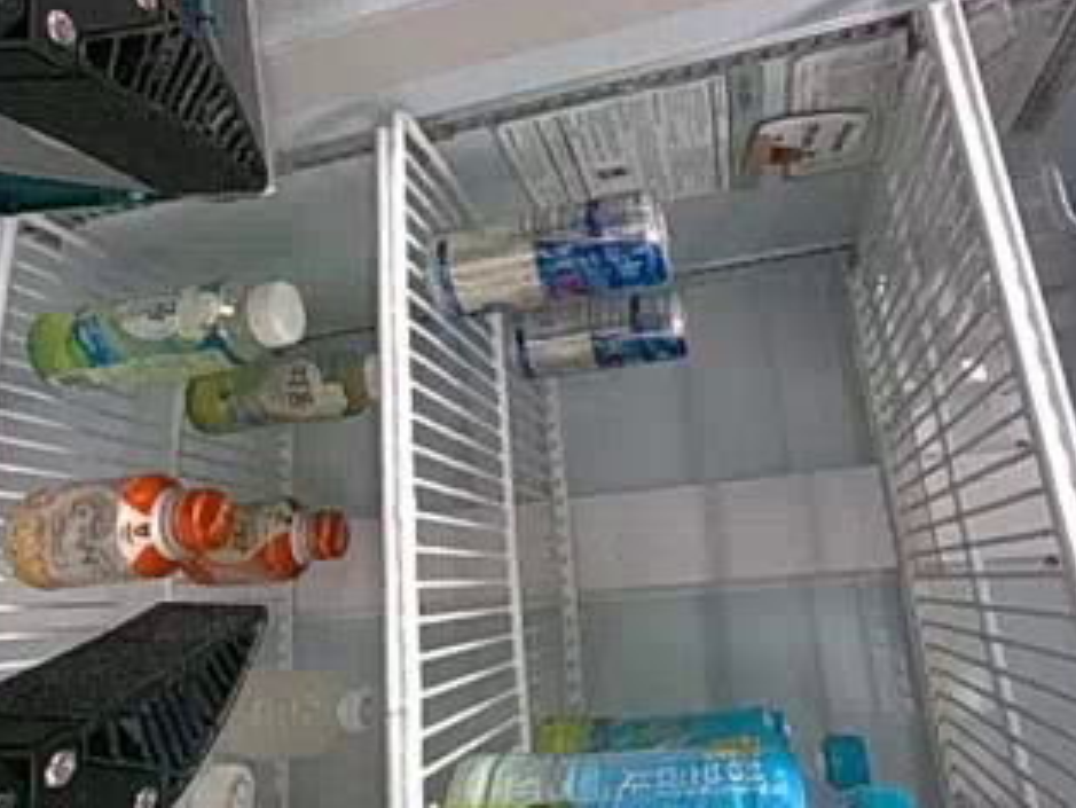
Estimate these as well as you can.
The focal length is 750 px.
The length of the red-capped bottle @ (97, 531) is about 0.134 m.
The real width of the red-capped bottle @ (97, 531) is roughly 0.057 m.
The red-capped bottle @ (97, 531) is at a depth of 0.432 m.
